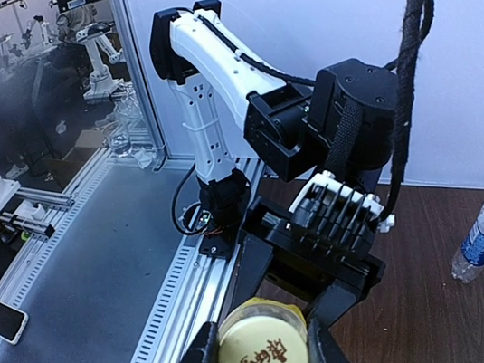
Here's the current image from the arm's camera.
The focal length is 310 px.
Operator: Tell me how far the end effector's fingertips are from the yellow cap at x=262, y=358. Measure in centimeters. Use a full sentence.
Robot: The yellow cap at x=262, y=358 is located 1.3 centimeters from the end effector's fingertips.
